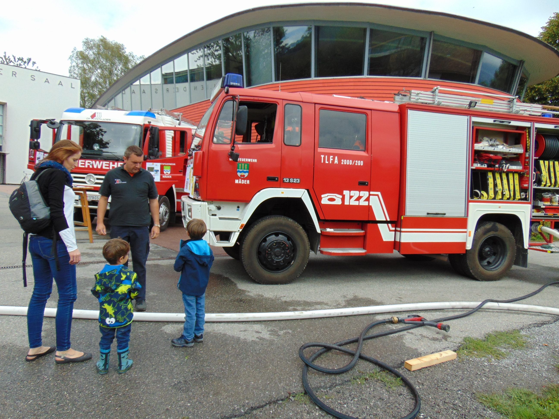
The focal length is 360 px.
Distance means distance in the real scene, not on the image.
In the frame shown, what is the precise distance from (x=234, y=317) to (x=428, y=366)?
1.90 meters

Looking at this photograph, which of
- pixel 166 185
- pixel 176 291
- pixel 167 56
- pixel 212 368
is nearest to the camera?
pixel 212 368

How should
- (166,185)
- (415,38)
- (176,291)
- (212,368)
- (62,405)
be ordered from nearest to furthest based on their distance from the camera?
(62,405), (212,368), (176,291), (166,185), (415,38)

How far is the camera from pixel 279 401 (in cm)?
254

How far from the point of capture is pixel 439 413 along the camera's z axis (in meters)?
2.46

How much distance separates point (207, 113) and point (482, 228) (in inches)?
191

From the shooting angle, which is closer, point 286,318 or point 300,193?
point 286,318

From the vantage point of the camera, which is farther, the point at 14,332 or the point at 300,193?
the point at 300,193

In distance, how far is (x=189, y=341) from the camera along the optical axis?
10.6ft

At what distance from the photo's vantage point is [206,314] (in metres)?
3.84

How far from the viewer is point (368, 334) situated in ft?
11.9

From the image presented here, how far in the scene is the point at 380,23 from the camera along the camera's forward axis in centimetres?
1316

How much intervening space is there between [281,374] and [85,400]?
55.0 inches

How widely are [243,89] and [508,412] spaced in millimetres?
4565

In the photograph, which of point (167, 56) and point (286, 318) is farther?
point (167, 56)

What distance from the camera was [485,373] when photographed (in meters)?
3.02

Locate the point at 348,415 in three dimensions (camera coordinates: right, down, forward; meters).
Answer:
(0.46, 1.37, 2.39)

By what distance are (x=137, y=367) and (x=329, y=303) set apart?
2.49m

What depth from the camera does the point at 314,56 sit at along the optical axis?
13812 mm

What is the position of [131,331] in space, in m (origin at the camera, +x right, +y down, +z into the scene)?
(-1.45, 1.20, 3.53)

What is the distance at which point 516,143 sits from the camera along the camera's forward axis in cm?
619

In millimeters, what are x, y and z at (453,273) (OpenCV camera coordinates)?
(3250, 1191, 6715)

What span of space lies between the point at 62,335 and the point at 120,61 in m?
44.8
